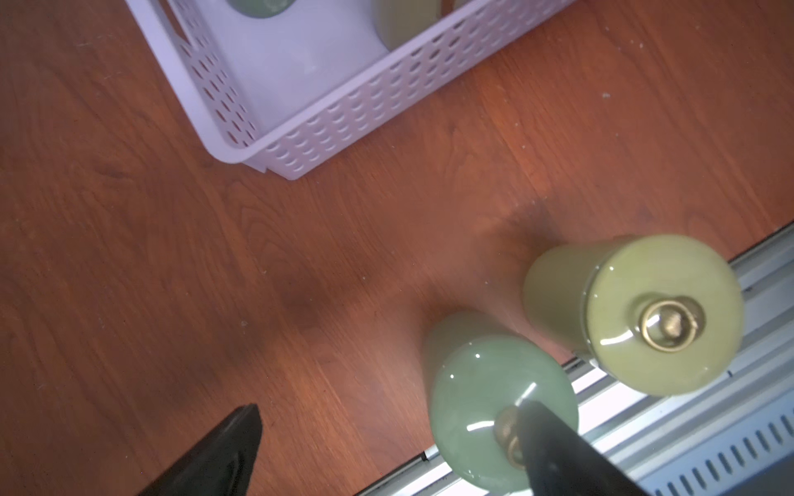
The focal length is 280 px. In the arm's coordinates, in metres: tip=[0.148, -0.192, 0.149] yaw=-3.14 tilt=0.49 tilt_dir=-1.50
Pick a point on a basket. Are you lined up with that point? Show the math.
Basket: pixel (285, 85)
Going straight down, the gripper lands at: (398, 321)
Gap right in the picture ≈ -0.096 m
Gap up in the picture ≈ 0.190 m
Picture right, in the arm's axes = (cos(yaw), sin(yaw)) = (cos(-3.14), sin(-3.14)) = (-1.000, -0.002)
Picture up, in the arm's axes = (-sin(yaw), cos(yaw)) = (0.002, -1.000)
Move = gap right × picture right + gap up × picture up = -0.096 × (-1.000, -0.002) + 0.190 × (0.002, -1.000) = (0.096, -0.190) m
Target = tip + move = (0.148, -0.192) + (0.096, -0.190) = (0.244, -0.382) m
Distance to move = √(0.096² + (-0.190)²) = 0.213 m
Lined up (within 0.02 m)? 0.213 ≥ 0.02, so no
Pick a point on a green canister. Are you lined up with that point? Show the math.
Green canister: pixel (641, 302)
Going straight down, the gripper lands at: (398, 321)
Gap right in the picture ≈ 0.122 m
Gap up in the picture ≈ 0.029 m
Picture right, in the arm's axes = (cos(yaw), sin(yaw)) = (cos(-3.14), sin(-3.14)) = (-1.000, -0.002)
Picture up, in the arm's axes = (-sin(yaw), cos(yaw)) = (0.002, -1.000)
Move = gap right × picture right + gap up × picture up = 0.122 × (-1.000, -0.002) + 0.029 × (0.002, -1.000) = (-0.122, -0.029) m
Target = tip + move = (0.148, -0.192) + (-0.122, -0.029) = (0.026, -0.221) m
Distance to move = √((-0.122)² + (-0.029)²) = 0.125 m
Lined up (within 0.02 m)? 0.125 ≥ 0.02, so no
